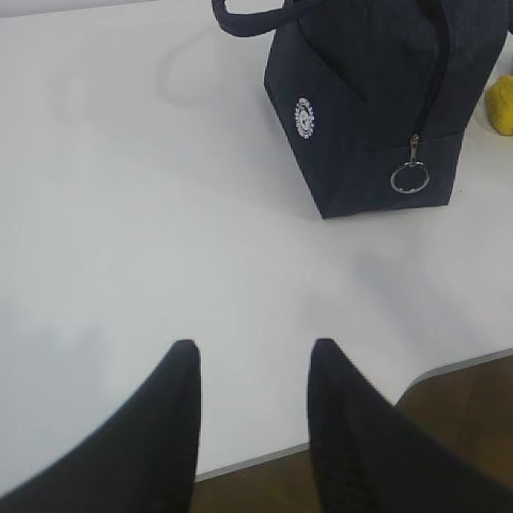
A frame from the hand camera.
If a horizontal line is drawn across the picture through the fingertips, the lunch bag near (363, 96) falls above it.
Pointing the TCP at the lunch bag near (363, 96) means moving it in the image up.
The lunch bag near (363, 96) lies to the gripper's right.
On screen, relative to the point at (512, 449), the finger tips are higher.
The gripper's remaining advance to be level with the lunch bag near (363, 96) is 26 centimetres.
